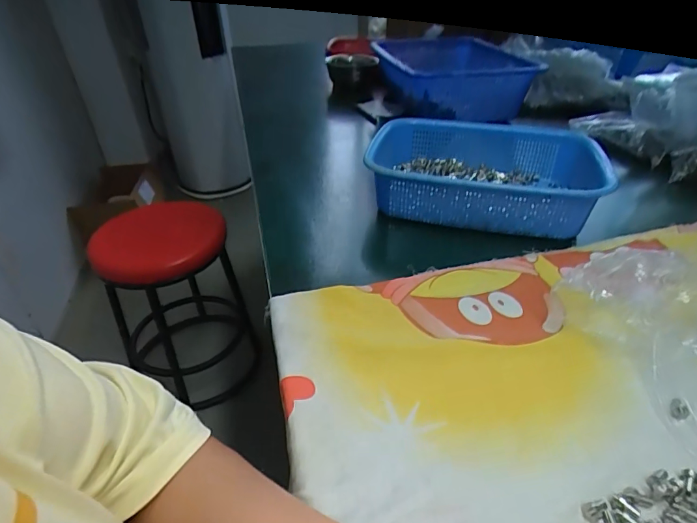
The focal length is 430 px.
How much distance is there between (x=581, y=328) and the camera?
1.212 feet

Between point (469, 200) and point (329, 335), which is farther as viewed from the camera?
point (469, 200)

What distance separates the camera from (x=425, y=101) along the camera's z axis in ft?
2.39

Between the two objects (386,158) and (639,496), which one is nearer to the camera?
(639,496)

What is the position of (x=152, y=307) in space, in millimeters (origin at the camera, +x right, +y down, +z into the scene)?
(-550, 128, 1212)

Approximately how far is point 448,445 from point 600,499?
0.09 metres

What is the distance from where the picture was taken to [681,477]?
27.3cm

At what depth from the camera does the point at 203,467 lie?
26.8 centimetres

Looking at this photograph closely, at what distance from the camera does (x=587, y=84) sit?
816mm

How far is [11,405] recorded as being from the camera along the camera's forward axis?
197 millimetres

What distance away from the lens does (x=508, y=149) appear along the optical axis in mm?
602

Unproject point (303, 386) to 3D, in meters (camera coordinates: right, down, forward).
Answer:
(-0.035, 0.098, 0.342)

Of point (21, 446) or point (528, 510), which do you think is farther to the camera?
point (528, 510)

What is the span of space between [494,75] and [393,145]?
23.7cm

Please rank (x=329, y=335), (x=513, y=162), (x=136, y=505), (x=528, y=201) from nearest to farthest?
1. (x=136, y=505)
2. (x=329, y=335)
3. (x=528, y=201)
4. (x=513, y=162)

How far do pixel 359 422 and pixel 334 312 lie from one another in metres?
0.12

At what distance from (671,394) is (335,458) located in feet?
0.82

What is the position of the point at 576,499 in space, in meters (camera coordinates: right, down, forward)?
(0.139, 0.145, 0.264)

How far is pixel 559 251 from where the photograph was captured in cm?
47.9

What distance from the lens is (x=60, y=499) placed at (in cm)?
19.8

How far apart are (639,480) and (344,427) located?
189mm

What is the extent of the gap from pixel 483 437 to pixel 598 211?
0.58m

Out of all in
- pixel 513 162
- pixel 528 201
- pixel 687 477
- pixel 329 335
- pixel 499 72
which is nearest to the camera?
pixel 687 477
